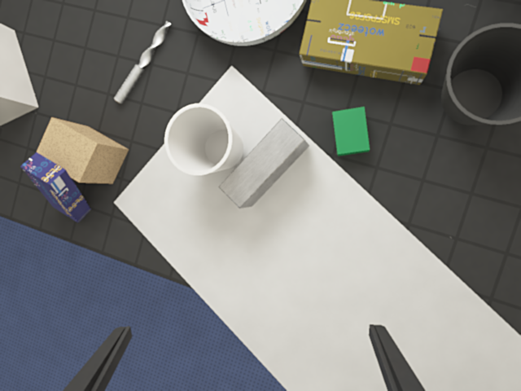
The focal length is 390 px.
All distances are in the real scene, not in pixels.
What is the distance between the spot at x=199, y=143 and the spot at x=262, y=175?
~9.6 centimetres
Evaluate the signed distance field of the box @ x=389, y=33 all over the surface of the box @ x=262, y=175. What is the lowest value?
~6.8 centimetres
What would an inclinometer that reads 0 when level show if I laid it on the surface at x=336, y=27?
~0 deg
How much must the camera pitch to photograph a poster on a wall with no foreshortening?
~77 deg
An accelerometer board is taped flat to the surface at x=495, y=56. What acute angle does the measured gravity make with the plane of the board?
~10 deg
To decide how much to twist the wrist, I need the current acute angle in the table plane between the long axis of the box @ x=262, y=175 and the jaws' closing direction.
~45 deg
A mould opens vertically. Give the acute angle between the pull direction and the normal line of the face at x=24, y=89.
~90 deg
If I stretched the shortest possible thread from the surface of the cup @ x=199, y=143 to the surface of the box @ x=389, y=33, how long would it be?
~9.9 centimetres
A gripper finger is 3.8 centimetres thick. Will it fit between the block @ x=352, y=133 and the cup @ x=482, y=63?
yes
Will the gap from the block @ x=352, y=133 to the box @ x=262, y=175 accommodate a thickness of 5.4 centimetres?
no
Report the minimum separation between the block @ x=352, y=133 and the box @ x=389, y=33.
~3.6 centimetres
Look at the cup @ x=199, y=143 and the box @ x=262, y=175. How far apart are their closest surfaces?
~0.9 centimetres
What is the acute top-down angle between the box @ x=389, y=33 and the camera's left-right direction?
~13 deg
